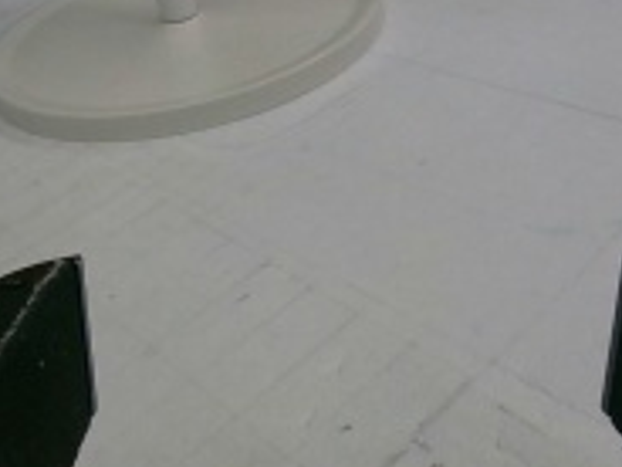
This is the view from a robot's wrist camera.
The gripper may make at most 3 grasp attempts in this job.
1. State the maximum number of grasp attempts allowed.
At most 3 grasp attempts are allowed.
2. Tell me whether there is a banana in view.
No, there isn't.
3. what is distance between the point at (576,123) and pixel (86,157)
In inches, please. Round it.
8
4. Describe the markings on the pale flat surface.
It has faint straight lines, scuffs and a few small dark specks.
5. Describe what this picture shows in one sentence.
Two dark gripper fingers reach in from the sides over a scuffed whitish surface, with a pale round base and part of an upright post at the top left.
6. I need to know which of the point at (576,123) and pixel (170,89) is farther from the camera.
pixel (170,89)
